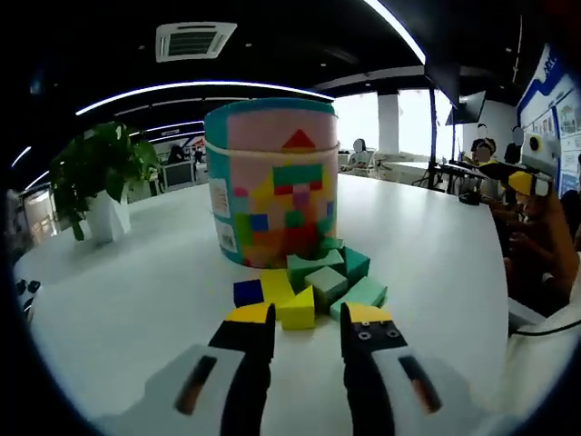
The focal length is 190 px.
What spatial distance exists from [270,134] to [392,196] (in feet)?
1.645

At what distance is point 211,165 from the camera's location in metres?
0.212

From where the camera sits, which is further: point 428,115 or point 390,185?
point 428,115

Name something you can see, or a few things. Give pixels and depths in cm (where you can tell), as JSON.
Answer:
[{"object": "toy blocks", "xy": [308, 286], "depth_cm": 17.3}, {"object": "yellow wedge", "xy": [299, 309], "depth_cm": 14.0}, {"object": "white table", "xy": [126, 301]}, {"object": "dark blue cube", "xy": [248, 292], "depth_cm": 17.4}, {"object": "tall round tub", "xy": [272, 186], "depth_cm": 20.0}, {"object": "potted plant", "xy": [95, 186]}]

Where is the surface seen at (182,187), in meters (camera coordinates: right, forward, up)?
(-1.648, 2.206, 0.451)

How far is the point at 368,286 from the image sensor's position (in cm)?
17.5

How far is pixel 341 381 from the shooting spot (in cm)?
9.9

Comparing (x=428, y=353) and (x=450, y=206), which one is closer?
(x=428, y=353)

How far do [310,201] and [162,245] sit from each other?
0.968ft

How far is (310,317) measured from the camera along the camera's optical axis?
144mm

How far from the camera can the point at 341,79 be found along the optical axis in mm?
3726

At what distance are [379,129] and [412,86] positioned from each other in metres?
1.547

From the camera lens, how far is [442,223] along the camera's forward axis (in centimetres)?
34.8

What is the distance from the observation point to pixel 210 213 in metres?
0.462

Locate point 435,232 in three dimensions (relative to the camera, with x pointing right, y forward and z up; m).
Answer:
(0.257, 0.308, -0.024)

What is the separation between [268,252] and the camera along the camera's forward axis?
0.745 feet

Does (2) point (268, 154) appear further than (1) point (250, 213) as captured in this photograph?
No

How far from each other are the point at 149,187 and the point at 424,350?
3.195 meters
